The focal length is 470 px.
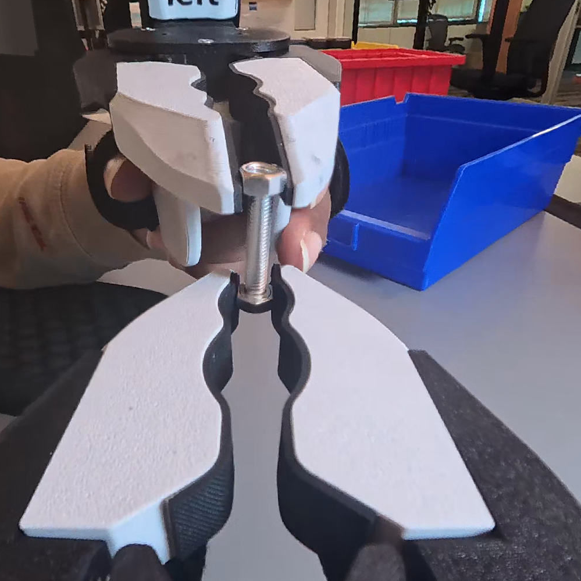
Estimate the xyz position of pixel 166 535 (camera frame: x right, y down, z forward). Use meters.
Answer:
(-0.018, 0.036, 0.066)

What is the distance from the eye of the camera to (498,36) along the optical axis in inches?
123.37

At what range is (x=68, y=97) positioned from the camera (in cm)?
116.8

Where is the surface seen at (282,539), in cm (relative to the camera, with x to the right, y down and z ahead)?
(-0.4, 10.6, 19.6)

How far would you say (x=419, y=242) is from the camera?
0.348 m

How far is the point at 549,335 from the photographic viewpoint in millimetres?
331

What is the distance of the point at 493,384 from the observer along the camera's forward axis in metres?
0.286

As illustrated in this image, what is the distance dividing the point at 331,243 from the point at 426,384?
32.3 centimetres

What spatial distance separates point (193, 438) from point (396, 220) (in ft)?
1.512

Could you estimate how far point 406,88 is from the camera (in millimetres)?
811

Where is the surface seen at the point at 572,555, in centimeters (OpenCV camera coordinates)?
(3.6, 3.4, 6.2)

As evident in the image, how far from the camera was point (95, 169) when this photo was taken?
0.160 metres

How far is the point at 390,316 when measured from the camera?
35.0 centimetres

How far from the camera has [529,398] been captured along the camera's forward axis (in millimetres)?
277
